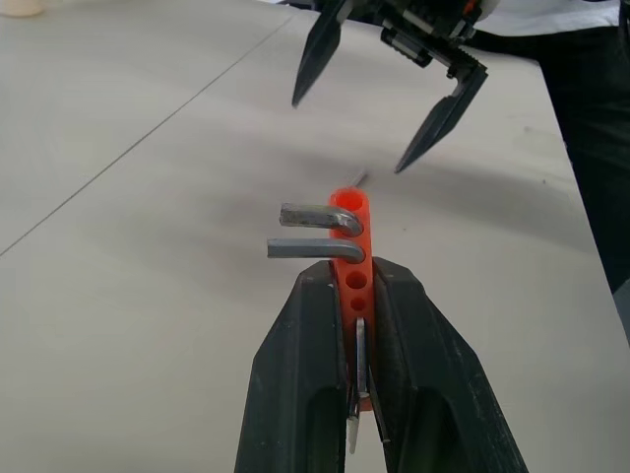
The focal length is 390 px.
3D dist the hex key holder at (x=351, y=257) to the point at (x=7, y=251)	25.7 centimetres
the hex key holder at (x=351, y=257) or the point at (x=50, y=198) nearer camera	The hex key holder at (x=351, y=257)
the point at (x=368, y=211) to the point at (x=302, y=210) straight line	1.8 centimetres
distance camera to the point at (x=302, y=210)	8.1 centimetres
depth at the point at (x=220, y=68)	45.9 centimetres
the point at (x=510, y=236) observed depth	30.9 centimetres
